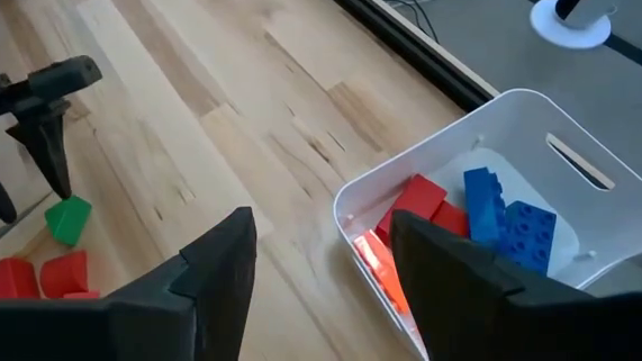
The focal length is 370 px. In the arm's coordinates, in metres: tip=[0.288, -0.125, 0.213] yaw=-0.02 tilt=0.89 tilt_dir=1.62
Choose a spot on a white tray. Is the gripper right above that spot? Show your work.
White tray: pixel (557, 162)
Where the gripper would land: (328, 318)
Error right in the picture ≈ 0.190 m
Error up in the picture ≈ 0.110 m
Picture right, in the arm's axes = (cos(yaw), sin(yaw)) = (cos(-0.02), sin(-0.02)) = (1.000, -0.020)
Picture up, in the arm's axes = (-sin(yaw), cos(yaw)) = (0.020, 1.000)
Move = error right × picture right + error up × picture up = 0.190 × (1.000, -0.020) + 0.110 × (0.020, 1.000) = (0.192, 0.106) m
Goal = tip + move = (0.288, -0.125) + (0.192, 0.106) = (0.480, -0.019) m
Length of the move = √(0.192² + 0.106²) = 0.219 m
Lined up (within 0.02 m)? 0.219 ≥ 0.02, so no
